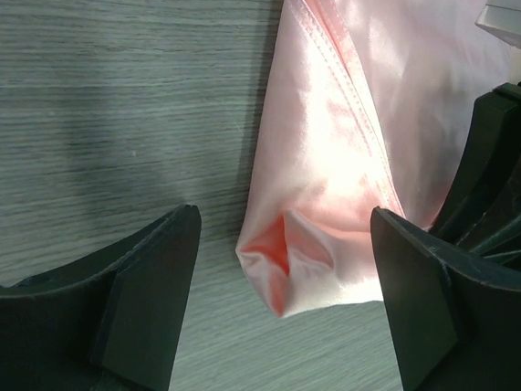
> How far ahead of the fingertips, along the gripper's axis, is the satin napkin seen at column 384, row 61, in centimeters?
10.5
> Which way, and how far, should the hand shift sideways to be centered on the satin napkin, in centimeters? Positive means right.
5.9
